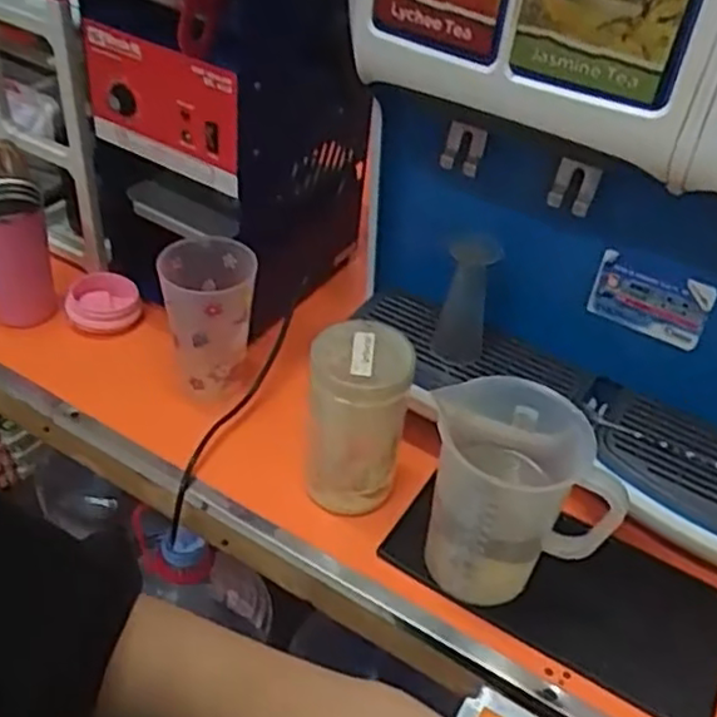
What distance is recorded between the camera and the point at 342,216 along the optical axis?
989mm

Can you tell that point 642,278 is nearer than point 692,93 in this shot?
No

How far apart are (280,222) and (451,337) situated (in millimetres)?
222

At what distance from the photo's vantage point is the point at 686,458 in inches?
28.50

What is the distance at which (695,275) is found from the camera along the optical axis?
2.233 feet

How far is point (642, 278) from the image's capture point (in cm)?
71.4

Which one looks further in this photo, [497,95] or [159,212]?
[159,212]

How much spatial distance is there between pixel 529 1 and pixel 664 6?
0.09 meters

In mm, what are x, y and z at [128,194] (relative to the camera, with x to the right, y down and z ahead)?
(-253, -180, 863)

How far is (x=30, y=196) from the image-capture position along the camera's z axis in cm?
85.1

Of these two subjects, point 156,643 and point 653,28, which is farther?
point 653,28

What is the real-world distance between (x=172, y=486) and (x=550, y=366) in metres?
0.40

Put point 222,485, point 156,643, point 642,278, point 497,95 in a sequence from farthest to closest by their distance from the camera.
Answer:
point 222,485 → point 642,278 → point 497,95 → point 156,643

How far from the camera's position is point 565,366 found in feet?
2.61

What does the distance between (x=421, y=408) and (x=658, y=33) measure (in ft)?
1.31

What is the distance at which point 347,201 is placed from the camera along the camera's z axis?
0.98m

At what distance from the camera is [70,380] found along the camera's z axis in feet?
2.77

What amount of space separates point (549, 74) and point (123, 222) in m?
0.52

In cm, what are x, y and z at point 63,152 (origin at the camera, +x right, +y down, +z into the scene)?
(-32.9, -23.0, 87.2)

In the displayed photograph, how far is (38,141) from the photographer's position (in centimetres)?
86.9

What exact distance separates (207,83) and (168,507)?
412 mm

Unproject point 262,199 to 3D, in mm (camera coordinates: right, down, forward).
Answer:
(-100, -165, 821)

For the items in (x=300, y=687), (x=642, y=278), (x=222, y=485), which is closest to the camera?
(x=300, y=687)
